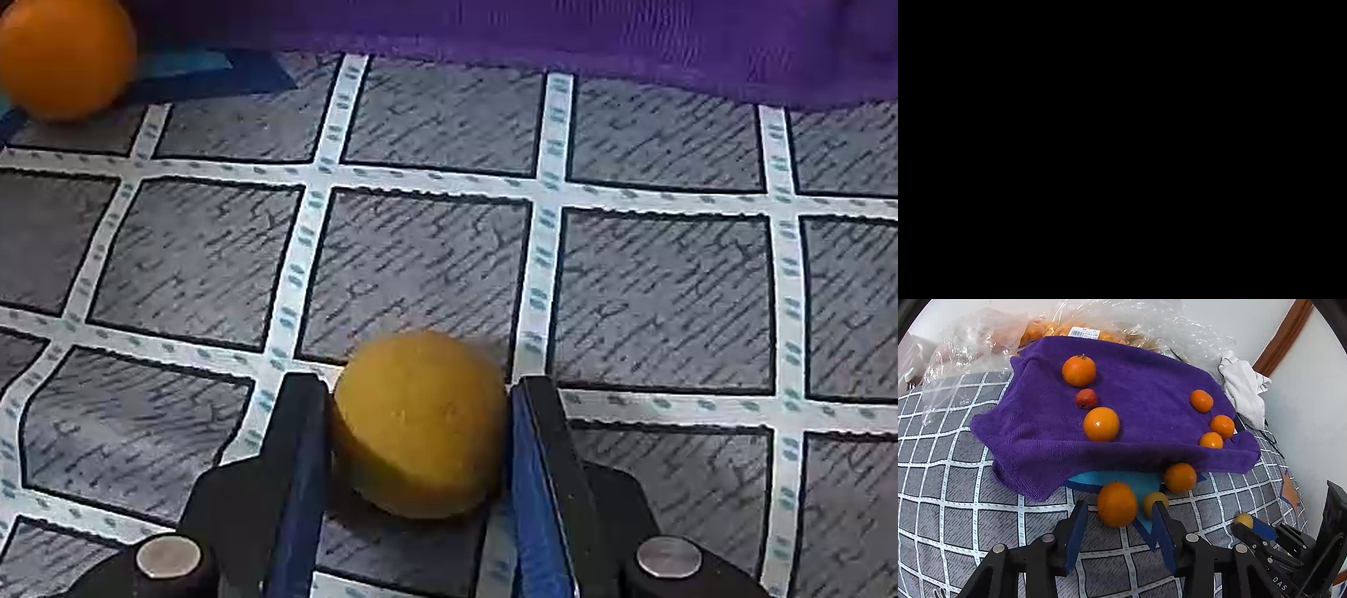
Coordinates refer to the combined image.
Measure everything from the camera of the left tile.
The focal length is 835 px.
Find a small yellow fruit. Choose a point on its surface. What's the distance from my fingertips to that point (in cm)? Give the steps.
Where the fingertips would meet: pixel (423, 419), depth ≈ 12.9 cm
Small yellow fruit: pixel (420, 422), depth ≈ 10.8 cm
Ahead = object depth - fingertip depth = 10.8 - 12.9 = -2.1 cm
Right of the fingertips ≈ -0.1 cm
Down from the fingertips ≈ -0.6 cm
Distance = √(ahead² + right² + down²) = √((-2.1)² + (-0.1)² + (-0.6)²) = 2.2 cm
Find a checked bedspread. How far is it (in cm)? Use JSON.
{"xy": [875, 352], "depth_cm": 12.1}
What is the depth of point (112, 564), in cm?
7.5
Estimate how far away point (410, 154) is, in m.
0.16
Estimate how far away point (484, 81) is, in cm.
16.6
